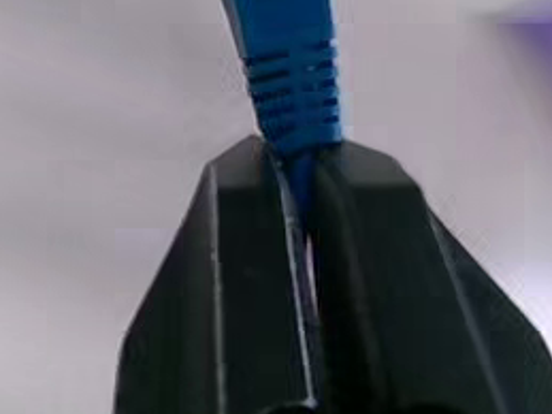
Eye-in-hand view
Question: Can you tell how far the surface at <493, 13> is from the camera? No need to be exact.
Answer: Around 21 centimetres

Question: I'm wondering how far the surface at <265, 312> is from the surface at <356, 156>. No need to be exact.
Answer: Around 3 centimetres

Question: Estimate the camera's range to the surface at <414, 231>. No need to be exact.
Answer: Around 8 centimetres

Question: Estimate how far from the lens the surface at <256, 321> is. No need to be exact.
Answer: Around 7 centimetres

Question: Is it more than 13 centimetres from the camera to the surface at <318, 141>? Reply YES or NO.
Answer: NO

Question: Where along the depth axis is the surface at <226, 180>, counting from the camera? No need to be exact.
Answer: Around 9 centimetres

Question: delta depth the surface at <356, 156> vs the surface at <265, 312>? No need to be exact.
Answer: Around 2 centimetres

